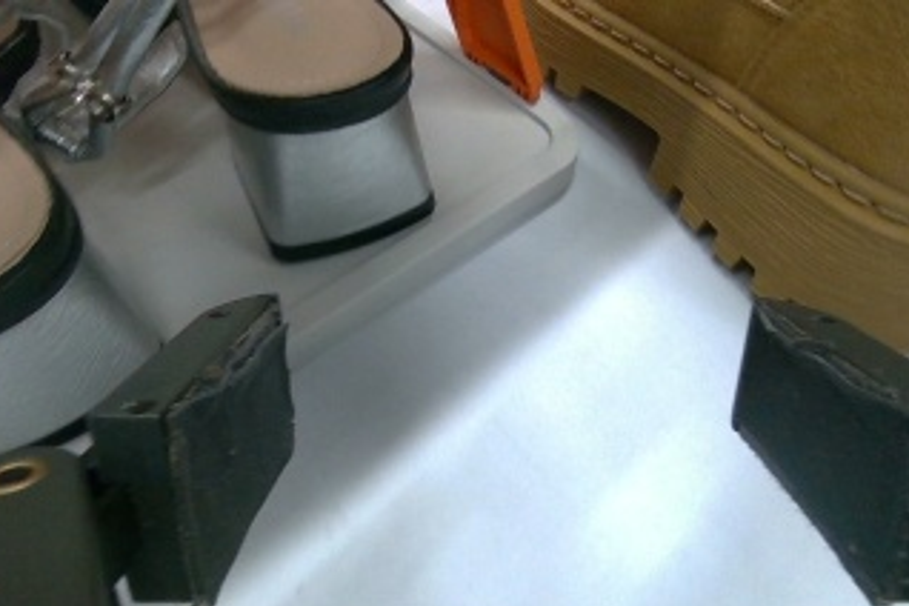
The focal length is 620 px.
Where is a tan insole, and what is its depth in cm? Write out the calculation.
Pixel: (290, 50)
Endpoints: (204, 48), (401, 48)
Size in pixels = 401 - 204 = 197 px
Physical size ≈ 4.7 cm
Depth = focal length × physical size / size in pixels = 620 × 4.7 / 197 = 14.8 cm
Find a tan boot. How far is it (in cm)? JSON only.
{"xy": [864, 121], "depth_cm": 14.8}
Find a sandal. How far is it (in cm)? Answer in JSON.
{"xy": [4, 335], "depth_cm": 11.8}
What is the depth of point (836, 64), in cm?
14.7
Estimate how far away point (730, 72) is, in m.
0.174
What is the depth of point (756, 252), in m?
0.185
